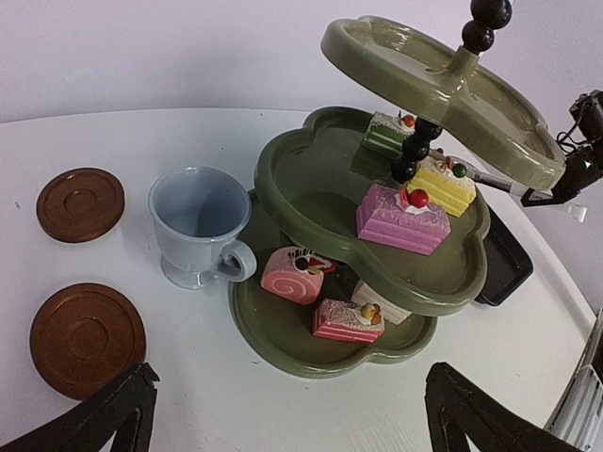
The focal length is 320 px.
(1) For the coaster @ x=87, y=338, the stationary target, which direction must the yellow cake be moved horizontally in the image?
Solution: left
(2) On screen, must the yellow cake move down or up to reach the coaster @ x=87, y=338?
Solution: down
